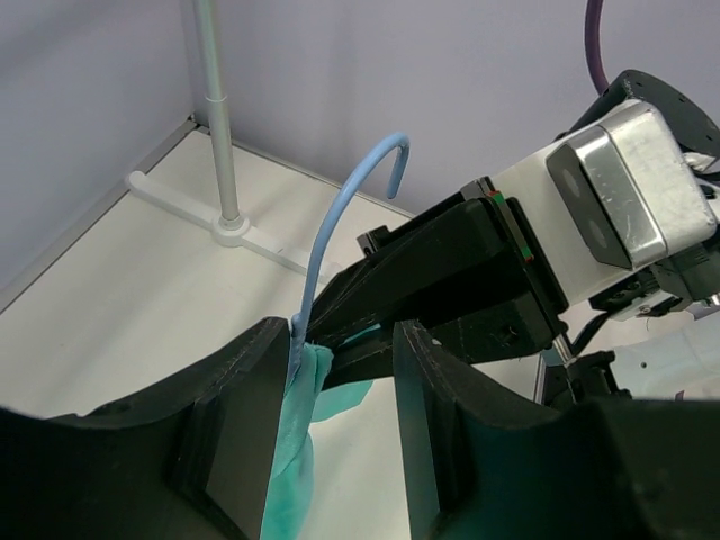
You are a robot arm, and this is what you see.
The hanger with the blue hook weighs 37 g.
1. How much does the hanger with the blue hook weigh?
The hanger with the blue hook weighs 37 g.
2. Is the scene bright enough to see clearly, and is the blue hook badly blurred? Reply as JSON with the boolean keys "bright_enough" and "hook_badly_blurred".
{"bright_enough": true, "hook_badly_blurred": false}
3. Depth to the shirt at x=295, y=451, please. Give it in cm. Format: JSON
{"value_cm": 18.2}
4. Between the spot at pixel x=341, y=489 and the spot at pixel x=533, y=317, which is at greater depth? Format: JSON
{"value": "spot at pixel x=341, y=489"}
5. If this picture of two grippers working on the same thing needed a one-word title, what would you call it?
Teamwork
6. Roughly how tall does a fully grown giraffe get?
About 5 metres
7. the depth at the spot at pixel x=142, y=77? Give it in cm. Format: JSON
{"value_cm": 68.0}
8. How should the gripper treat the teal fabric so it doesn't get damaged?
Grip it gently, without tugging
